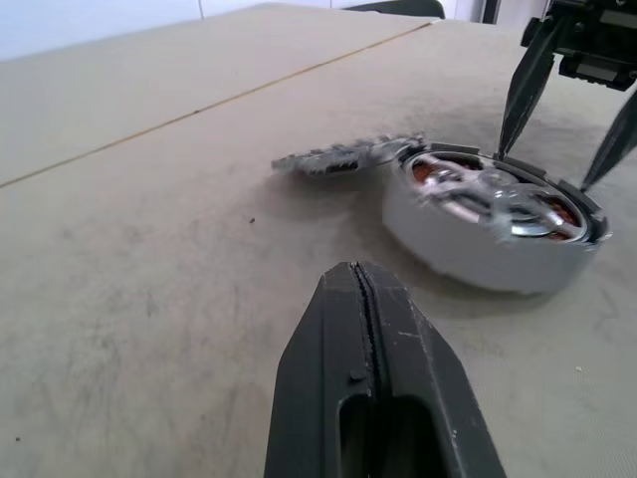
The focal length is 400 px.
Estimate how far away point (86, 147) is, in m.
0.257
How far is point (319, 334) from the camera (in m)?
0.067
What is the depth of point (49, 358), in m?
0.130
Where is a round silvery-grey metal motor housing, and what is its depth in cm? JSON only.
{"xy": [496, 226], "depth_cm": 13.7}
